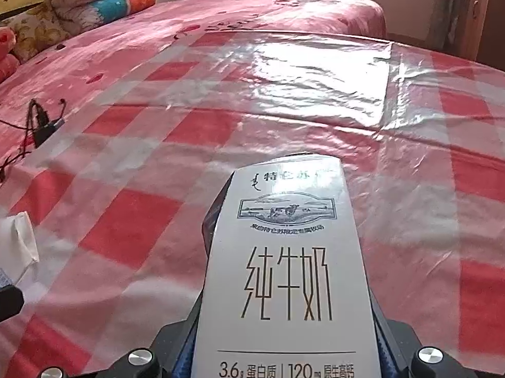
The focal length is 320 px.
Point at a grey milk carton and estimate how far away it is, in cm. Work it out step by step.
Location: (287, 317)
Edge pixels: (200, 307), (373, 315)
Span in pixels = √((373 − 200)² + (315 − 307)²) = 173 px
True span ≈ 5.3 cm
Depth = focal length × true span / span in pixels = 320 × 5.3 / 173 = 9.8 cm
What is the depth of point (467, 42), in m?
1.38
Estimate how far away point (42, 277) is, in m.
0.16
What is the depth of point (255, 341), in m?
0.09
